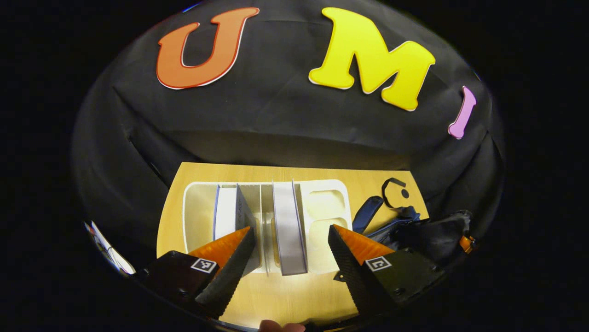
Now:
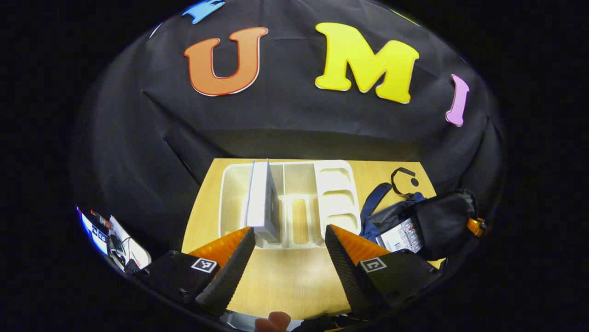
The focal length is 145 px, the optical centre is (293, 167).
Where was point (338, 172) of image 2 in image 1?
[330, 194]
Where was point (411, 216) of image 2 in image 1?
[406, 234]
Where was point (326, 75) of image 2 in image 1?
[324, 68]
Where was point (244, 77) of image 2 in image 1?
[217, 65]
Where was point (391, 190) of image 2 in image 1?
[382, 205]
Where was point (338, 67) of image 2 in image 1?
[341, 60]
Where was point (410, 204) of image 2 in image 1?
[408, 224]
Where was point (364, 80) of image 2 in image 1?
[370, 79]
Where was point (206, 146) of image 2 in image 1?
[173, 148]
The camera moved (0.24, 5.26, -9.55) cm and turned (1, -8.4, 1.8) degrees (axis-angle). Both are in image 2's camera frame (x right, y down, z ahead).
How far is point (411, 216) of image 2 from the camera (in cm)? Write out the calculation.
Same point in image 1: (406, 234)
Lens distortion: too large to triangulate
Estimated depth: about 38.4 cm
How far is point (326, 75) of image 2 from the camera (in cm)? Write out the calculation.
Same point in image 1: (324, 68)
Lens distortion: too large to triangulate
Estimated depth: about 32.8 cm
